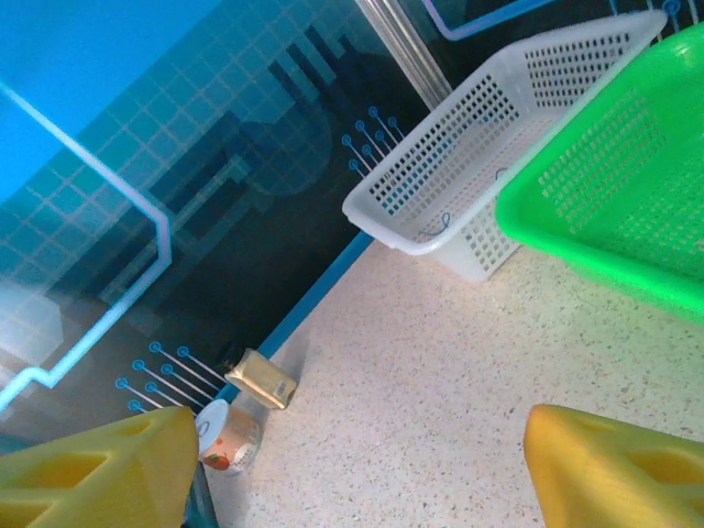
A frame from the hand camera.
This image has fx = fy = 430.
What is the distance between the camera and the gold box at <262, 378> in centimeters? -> 53.8
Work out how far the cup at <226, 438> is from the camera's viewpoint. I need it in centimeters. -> 50.9
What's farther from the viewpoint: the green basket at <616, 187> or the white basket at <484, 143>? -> white basket
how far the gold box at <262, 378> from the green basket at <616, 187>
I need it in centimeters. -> 44.6
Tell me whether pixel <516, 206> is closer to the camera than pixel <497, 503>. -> No.
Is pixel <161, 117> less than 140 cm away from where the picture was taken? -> Yes.
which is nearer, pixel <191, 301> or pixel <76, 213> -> pixel <76, 213>
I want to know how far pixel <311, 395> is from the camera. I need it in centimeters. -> 54.2
